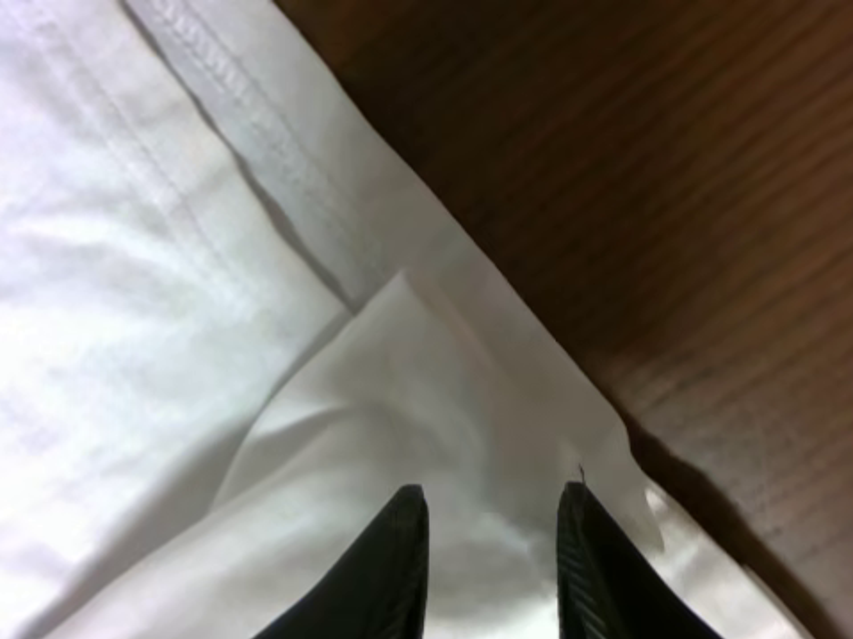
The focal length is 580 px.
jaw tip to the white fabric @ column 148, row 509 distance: 9 centimetres
